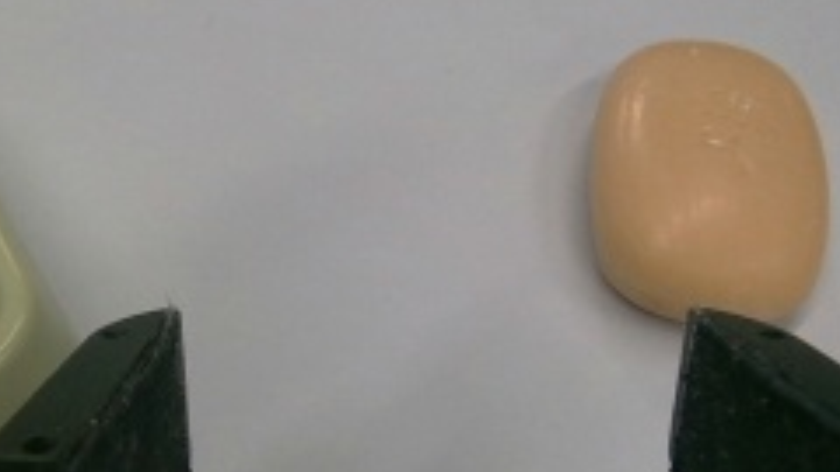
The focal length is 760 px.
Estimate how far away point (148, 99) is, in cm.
23.2
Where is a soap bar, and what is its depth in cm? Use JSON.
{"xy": [708, 152], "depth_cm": 18.3}
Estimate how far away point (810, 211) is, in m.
0.178
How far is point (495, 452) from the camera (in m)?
0.168
